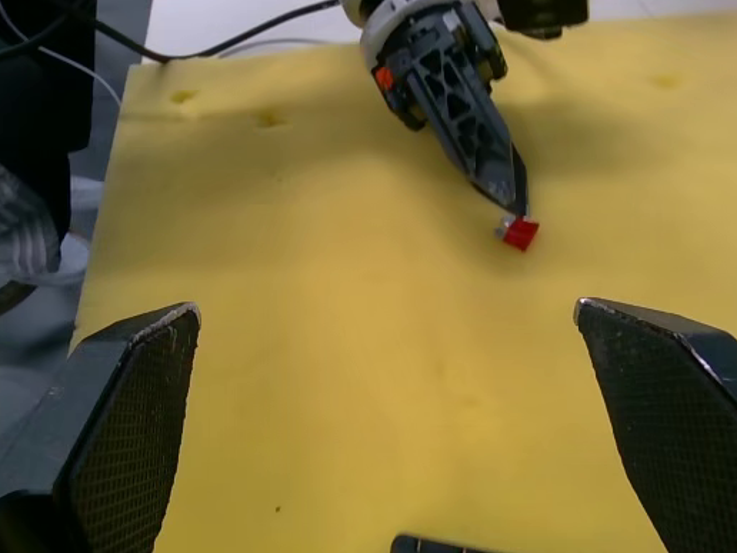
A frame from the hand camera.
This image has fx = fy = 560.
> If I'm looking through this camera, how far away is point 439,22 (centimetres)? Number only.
28.4
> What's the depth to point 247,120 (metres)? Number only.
0.346
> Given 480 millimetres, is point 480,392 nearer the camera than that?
Yes
